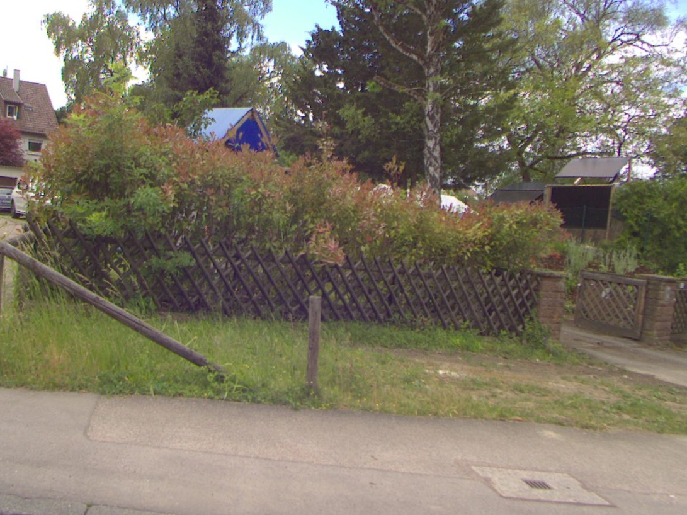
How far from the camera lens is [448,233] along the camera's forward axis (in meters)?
9.63

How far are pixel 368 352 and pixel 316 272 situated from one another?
1268 mm

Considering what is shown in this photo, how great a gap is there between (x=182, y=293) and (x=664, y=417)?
17.3ft

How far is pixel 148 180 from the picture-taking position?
6.91m

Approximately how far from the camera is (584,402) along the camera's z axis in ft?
22.4

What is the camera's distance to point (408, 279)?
353 inches

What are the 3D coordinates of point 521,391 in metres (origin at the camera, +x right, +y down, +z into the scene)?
(1.85, 1.37, 6.97)

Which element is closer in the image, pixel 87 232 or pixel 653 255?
pixel 87 232

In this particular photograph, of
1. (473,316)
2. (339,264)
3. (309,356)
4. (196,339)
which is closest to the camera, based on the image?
(196,339)

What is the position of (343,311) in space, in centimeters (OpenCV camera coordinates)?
(-2, 70, 843)

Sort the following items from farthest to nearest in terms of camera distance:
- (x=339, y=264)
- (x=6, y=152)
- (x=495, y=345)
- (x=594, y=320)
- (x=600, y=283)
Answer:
1. (x=6, y=152)
2. (x=600, y=283)
3. (x=594, y=320)
4. (x=495, y=345)
5. (x=339, y=264)

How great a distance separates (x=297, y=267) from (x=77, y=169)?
2.92 metres

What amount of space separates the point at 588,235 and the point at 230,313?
47.2ft

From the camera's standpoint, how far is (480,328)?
9.60 metres

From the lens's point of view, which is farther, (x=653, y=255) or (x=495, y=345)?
(x=653, y=255)

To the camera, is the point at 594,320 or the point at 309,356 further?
the point at 594,320

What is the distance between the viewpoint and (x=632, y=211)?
18.4 m

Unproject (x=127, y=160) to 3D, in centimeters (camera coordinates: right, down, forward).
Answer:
(-244, -105, 674)

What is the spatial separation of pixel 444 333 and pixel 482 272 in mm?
1045

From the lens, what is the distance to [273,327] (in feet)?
24.7

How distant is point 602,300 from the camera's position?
47.3 ft

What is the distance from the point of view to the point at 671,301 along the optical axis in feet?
40.4

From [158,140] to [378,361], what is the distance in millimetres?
3579
